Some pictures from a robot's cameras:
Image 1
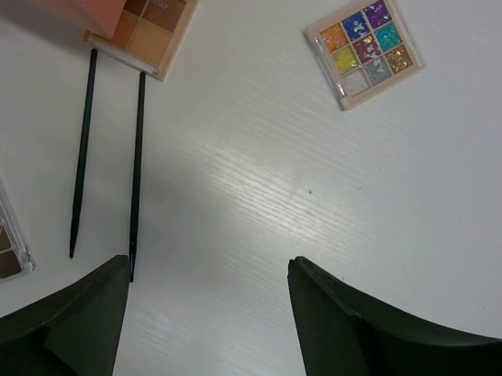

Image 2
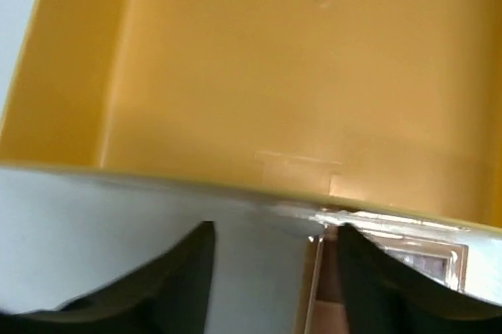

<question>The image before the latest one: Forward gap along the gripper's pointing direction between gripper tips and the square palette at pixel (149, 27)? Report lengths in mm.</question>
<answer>199</answer>
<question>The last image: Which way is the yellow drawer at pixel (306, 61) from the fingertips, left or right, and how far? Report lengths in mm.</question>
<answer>14 to the right</answer>
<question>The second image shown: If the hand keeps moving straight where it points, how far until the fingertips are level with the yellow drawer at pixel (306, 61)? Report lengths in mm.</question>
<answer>76</answer>
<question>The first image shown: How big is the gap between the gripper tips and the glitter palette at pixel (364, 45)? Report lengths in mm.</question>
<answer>233</answer>
